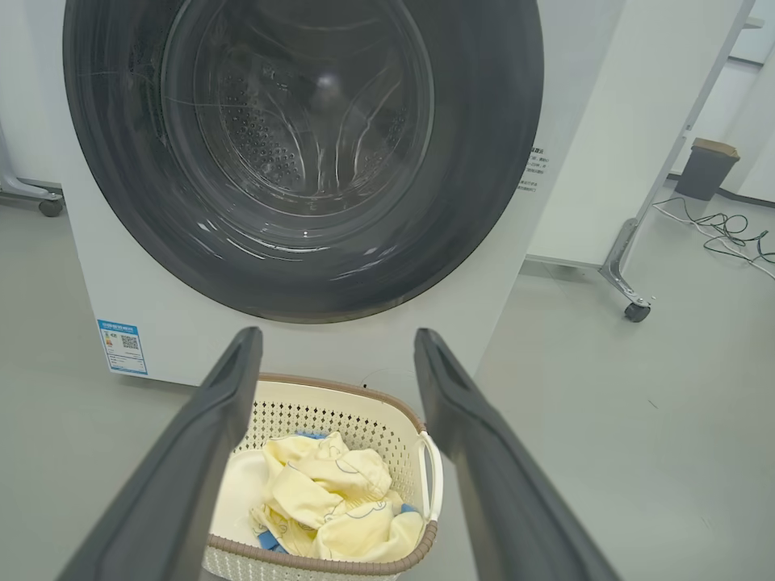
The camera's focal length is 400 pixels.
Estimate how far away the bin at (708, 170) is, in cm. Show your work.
Actual span ≈ 23.4 cm
Edges: (687, 162), (724, 177)
Apparent span = sqrt((724 - 687)^2 + (177 - 162)^2) = 40 px
Distance = focal length * actual span / apparent span = 400 * 23.4 / 40 = 234.0 cm
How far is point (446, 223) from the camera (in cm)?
42.6
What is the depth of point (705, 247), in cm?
163.8
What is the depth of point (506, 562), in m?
0.055
